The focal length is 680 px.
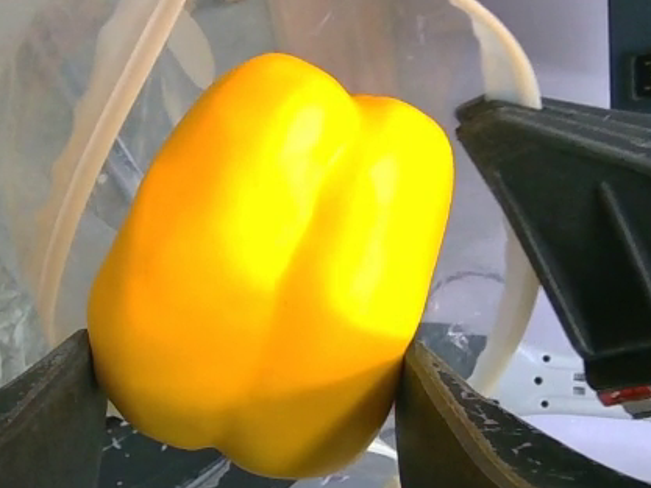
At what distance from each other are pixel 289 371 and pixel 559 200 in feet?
0.294

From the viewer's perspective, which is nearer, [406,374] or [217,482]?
[406,374]

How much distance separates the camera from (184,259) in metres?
0.119

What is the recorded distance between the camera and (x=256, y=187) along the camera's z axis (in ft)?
0.395

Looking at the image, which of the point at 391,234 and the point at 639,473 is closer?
the point at 391,234

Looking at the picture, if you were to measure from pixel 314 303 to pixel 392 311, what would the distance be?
0.016 m

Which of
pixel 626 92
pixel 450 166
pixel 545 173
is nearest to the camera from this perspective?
pixel 450 166

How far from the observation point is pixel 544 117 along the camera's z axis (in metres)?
0.164

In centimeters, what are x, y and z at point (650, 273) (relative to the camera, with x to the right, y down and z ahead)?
(8.5, 0.8, 18.2)

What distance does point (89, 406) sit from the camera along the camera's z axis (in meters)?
0.120

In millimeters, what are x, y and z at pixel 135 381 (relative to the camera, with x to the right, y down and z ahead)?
(-35, 25, 122)

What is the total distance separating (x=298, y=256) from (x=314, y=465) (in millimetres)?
42

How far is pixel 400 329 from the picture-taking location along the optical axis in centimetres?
12.9

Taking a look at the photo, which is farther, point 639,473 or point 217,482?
point 639,473

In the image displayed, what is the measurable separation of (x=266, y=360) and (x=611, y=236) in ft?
0.340

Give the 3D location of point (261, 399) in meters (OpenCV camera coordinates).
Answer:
(-0.012, 0.029, 0.124)

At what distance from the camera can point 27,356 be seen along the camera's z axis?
1.064 feet

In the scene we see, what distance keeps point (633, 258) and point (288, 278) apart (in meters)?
0.104

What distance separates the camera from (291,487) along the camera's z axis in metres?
0.552

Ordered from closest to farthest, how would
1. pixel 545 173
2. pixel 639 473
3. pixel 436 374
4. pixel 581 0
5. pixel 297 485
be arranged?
pixel 436 374 < pixel 545 173 < pixel 297 485 < pixel 581 0 < pixel 639 473

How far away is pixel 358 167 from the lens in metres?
0.126

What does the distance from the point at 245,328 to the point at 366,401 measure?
0.028 m

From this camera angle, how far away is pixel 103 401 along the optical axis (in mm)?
130
